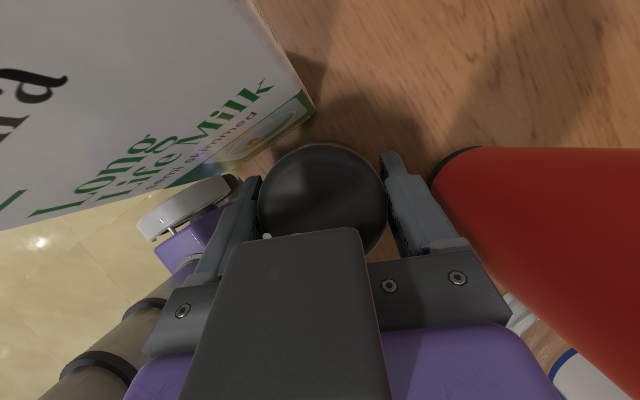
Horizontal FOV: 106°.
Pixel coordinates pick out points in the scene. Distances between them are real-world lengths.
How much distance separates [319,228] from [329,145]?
1.64 inches

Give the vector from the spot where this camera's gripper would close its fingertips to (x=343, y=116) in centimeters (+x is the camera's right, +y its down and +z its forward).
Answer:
(1.7, -5.4, 3.1)

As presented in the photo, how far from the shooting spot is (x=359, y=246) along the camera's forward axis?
0.052 metres

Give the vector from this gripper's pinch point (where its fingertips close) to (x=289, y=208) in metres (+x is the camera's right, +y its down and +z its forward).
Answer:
(-0.017, 0.016, -0.037)

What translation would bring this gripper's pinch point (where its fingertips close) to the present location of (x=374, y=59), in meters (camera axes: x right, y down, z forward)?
(0.039, -0.092, 0.020)

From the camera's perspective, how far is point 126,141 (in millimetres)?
59

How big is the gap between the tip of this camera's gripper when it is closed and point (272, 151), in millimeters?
64

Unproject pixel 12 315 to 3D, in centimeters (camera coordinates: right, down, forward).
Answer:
(-164.8, 61.9, 129.9)

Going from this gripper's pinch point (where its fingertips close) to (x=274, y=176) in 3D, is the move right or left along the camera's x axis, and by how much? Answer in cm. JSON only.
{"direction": "left", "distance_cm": 2.4}

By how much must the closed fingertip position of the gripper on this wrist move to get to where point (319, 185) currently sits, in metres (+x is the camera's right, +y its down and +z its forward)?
(-0.002, 0.004, -0.040)

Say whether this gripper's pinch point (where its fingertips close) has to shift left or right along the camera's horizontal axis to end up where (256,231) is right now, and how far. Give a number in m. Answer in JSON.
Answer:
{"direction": "left", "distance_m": 0.036}

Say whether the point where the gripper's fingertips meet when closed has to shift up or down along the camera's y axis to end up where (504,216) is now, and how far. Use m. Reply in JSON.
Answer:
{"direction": "down", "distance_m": 0.018}

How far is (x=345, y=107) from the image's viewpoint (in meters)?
0.187

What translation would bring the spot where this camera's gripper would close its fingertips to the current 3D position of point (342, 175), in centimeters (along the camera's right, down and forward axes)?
(0.9, 0.0, -4.2)

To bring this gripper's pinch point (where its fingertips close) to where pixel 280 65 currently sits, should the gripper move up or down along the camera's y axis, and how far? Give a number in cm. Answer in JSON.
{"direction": "up", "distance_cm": 2.9}

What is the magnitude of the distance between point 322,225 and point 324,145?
0.130ft

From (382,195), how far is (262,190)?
0.060 m

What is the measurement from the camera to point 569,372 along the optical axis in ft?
0.470

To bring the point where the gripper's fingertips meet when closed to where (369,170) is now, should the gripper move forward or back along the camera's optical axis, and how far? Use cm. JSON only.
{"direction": "back", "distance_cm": 4.1}

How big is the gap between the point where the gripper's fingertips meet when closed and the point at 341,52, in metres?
0.101
